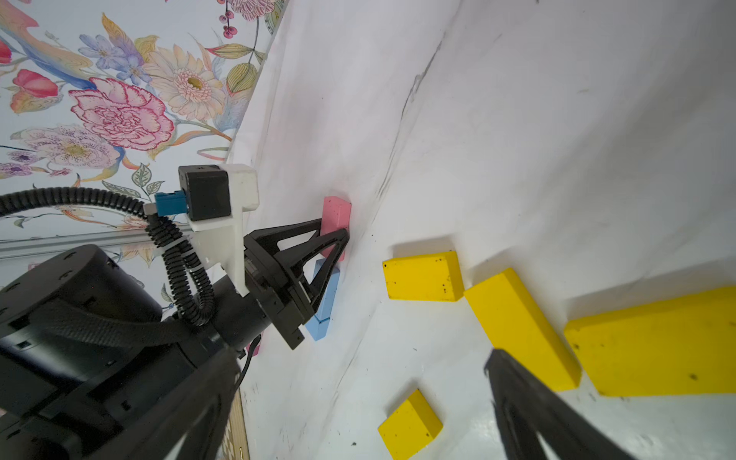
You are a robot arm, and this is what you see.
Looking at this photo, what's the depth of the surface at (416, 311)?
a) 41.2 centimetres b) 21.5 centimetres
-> b
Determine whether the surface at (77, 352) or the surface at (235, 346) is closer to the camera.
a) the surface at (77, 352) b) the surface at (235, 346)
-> a
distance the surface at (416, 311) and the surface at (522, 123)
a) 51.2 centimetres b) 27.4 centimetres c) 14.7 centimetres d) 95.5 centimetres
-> c
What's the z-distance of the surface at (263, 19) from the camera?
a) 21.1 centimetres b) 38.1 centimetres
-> b
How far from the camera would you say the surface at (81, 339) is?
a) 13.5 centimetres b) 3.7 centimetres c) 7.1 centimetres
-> a
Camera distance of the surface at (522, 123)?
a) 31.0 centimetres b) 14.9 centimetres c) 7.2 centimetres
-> b
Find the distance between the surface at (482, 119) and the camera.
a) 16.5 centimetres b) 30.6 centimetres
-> a
